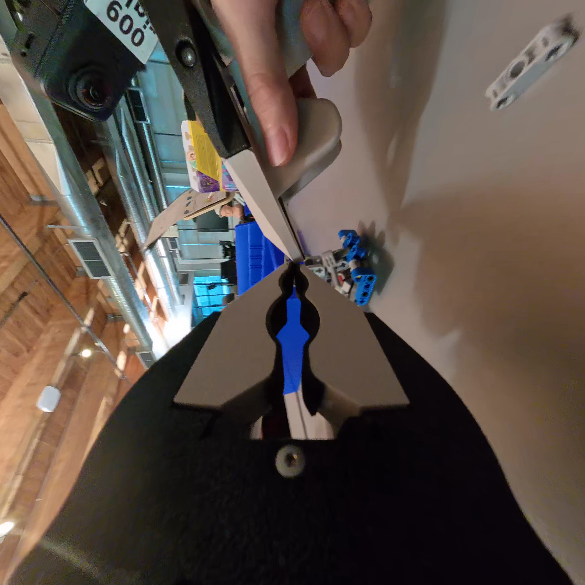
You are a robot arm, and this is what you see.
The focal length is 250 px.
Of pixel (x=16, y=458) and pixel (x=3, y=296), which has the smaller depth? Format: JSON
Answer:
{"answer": "pixel (x=16, y=458)"}
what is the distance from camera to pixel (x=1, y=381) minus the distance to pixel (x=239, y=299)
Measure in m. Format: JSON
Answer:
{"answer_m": 2.7}
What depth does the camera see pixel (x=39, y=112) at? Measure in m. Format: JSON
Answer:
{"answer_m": 2.5}
